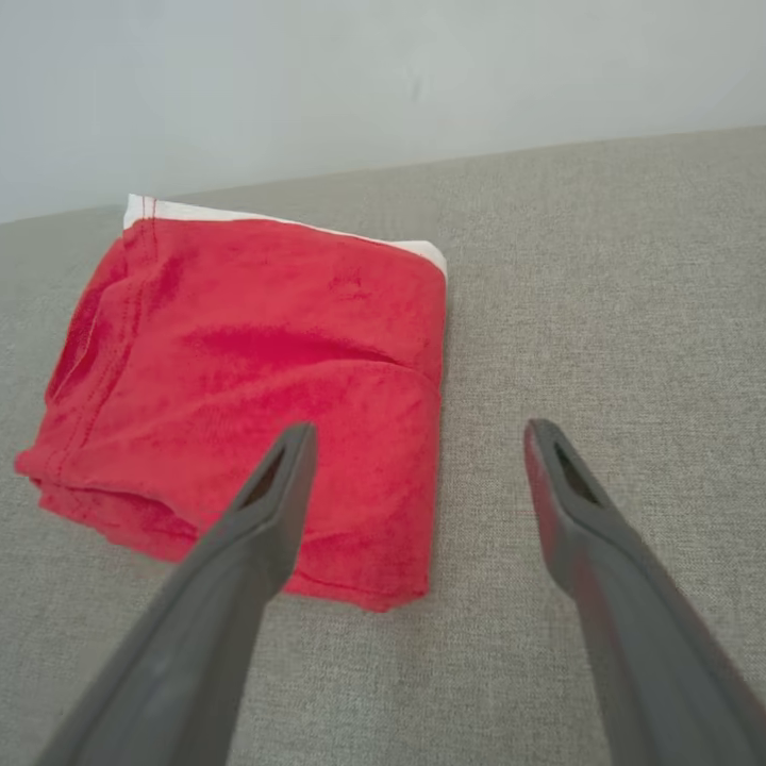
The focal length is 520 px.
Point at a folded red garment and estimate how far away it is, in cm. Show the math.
Pixel: (247, 350)
Endpoints: (55, 370), (438, 433)
Size in pixels = sqrt((438 - 55)^2 + (433 - 370)^2) = 388 px
Physical size: about 16.2 cm
Distance = focal length * physical size / size in pixels = 520 * 16.2 / 388 = 21.7 cm
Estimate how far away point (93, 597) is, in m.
0.209
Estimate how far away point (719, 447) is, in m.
0.192
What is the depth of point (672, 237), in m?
0.264
